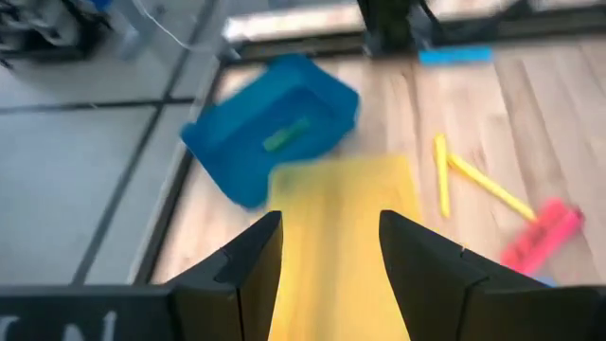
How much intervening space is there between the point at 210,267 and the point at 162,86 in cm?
240.3

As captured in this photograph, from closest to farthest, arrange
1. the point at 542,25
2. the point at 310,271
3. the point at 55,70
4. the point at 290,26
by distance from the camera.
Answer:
the point at 310,271, the point at 542,25, the point at 290,26, the point at 55,70

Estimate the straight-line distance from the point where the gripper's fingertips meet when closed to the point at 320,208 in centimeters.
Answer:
35.1

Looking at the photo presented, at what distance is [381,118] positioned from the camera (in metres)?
0.52

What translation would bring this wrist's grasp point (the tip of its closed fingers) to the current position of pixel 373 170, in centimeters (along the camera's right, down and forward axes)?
(8.5, -2.2, 32.1)

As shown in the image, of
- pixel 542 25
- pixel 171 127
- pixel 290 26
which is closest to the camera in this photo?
pixel 542 25

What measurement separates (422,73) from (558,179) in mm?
273

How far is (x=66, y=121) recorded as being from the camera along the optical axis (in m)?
2.16

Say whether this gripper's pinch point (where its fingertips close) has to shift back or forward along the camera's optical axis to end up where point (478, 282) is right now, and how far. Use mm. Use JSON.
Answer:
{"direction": "back", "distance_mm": 50}

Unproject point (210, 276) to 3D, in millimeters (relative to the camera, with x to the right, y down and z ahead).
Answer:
(-19, 21, 62)

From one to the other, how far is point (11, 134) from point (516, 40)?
3011 millimetres

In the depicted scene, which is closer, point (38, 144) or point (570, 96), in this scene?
point (570, 96)

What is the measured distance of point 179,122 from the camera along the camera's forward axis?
1927mm

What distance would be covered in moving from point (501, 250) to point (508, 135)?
0.601 feet

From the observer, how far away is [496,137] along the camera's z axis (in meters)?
0.46

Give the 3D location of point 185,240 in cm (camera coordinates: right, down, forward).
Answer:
(-18.8, 10.4, 47.7)

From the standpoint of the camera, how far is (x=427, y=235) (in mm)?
83

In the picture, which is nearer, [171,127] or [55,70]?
[171,127]

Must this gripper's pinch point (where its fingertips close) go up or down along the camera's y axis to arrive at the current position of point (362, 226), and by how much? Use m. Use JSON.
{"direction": "down", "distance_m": 0.056}

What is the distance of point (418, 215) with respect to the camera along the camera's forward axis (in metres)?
0.42

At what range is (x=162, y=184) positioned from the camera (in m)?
1.69

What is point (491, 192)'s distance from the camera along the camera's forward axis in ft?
1.37

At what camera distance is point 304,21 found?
2.296ft

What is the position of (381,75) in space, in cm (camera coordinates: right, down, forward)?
(14.3, -18.5, 57.6)

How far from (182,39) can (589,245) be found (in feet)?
8.89

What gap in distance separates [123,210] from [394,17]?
166.2 cm

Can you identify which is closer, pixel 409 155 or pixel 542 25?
pixel 409 155
